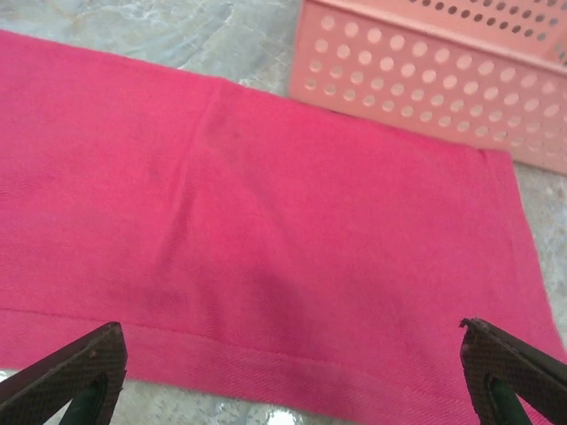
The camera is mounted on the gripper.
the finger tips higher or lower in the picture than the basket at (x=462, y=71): lower
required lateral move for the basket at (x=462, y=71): right
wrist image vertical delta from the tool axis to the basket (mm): 58 up
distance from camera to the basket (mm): 228
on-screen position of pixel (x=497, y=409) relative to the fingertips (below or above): below
